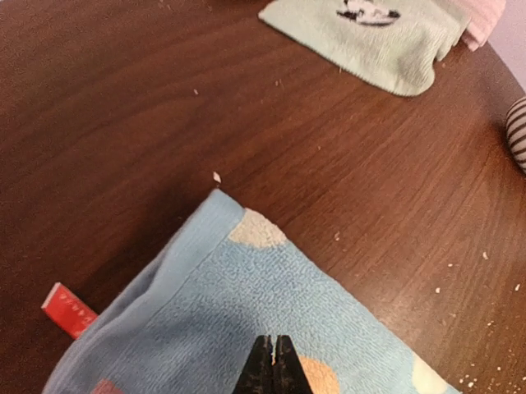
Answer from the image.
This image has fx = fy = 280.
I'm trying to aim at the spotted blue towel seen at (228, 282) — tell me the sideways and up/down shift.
Left: 1.7 centimeters and up: 1.7 centimeters
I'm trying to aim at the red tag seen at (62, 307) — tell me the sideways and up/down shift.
Left: 9.6 centimeters and up: 0.4 centimeters
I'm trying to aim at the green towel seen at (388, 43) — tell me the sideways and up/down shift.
Right: 8.0 centimeters and up: 12.5 centimeters
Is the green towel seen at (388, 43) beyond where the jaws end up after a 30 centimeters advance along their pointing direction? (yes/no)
No
